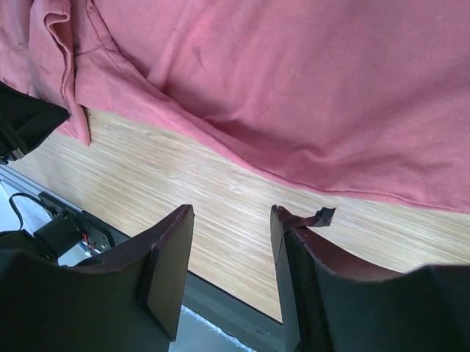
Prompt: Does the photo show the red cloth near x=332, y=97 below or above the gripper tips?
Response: above

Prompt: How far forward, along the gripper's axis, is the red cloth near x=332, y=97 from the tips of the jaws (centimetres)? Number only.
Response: 6.8

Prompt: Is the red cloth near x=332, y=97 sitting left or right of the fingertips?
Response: right

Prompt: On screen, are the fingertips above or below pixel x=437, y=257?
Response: above

